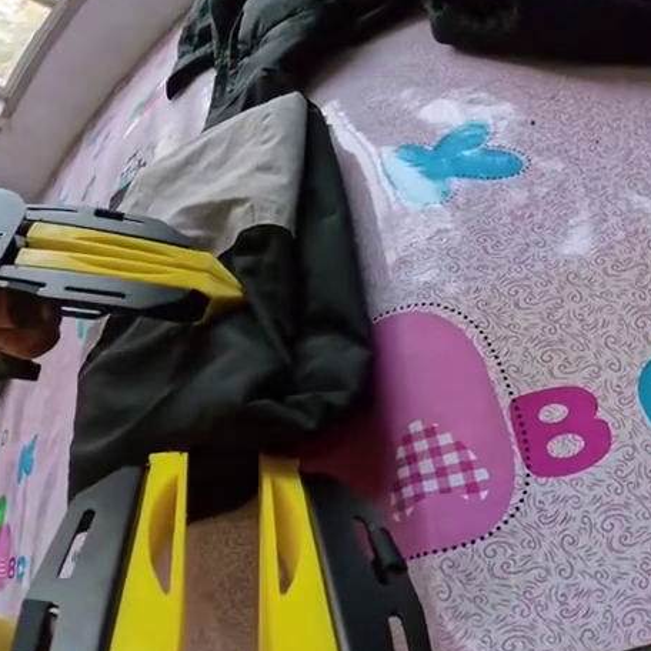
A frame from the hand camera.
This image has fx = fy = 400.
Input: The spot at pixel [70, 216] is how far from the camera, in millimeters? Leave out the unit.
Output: 176
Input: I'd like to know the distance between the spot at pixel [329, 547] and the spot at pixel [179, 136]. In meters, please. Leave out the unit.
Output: 0.638
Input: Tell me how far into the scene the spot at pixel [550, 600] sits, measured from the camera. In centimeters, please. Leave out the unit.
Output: 10.7
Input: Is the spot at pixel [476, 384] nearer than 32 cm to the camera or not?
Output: Yes.
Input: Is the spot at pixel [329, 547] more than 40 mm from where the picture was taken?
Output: Yes.
